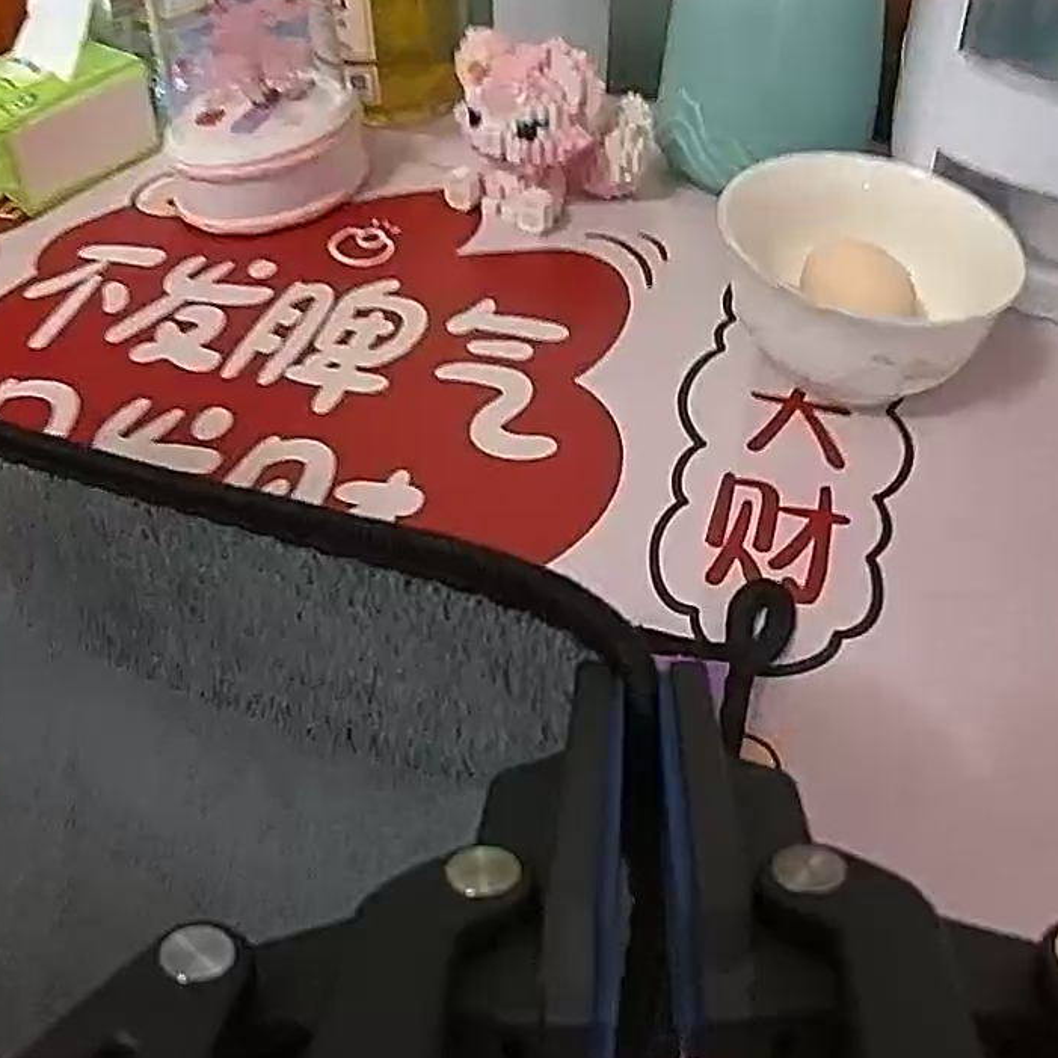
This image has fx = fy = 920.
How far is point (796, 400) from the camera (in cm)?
34.8
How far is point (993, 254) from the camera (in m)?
0.327
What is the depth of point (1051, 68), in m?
0.308
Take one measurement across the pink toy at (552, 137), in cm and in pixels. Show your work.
Actual size ≈ 9.3 cm
Opposite edges: (459, 123), (655, 153)
Size in the image = √((655 - 459)² + (153 - 123)²) = 198 px
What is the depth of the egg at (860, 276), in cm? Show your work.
Actual size ≈ 4.3 cm
Opposite edges: (802, 265), (914, 287)
Size in the image = √((914 - 802)² + (287 - 265)²) = 114 px
Distance from the camera = focal length · actual size / size in the image = 920 · 4.3 / 114 = 34.7 cm
